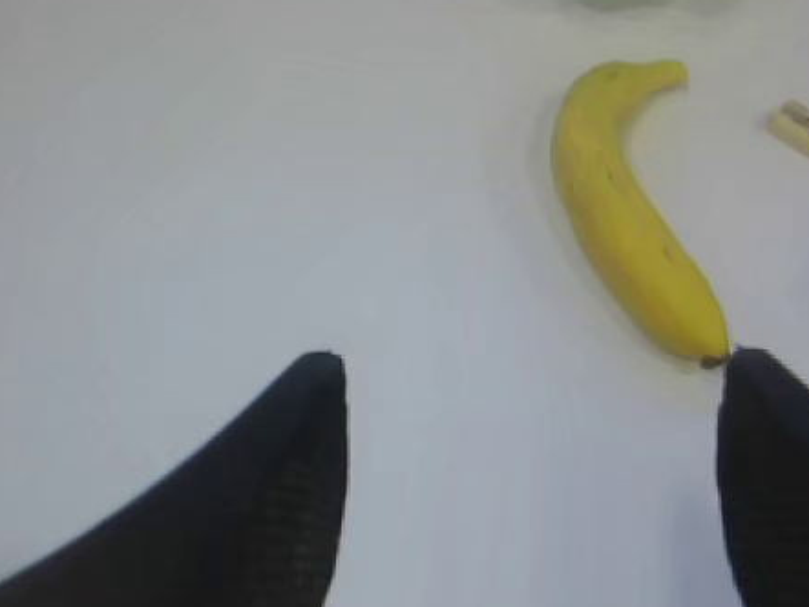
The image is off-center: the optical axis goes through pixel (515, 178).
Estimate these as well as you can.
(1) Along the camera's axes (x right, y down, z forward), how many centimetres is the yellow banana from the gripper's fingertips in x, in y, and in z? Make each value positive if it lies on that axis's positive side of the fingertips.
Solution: (4.9, -0.5, 28.7)
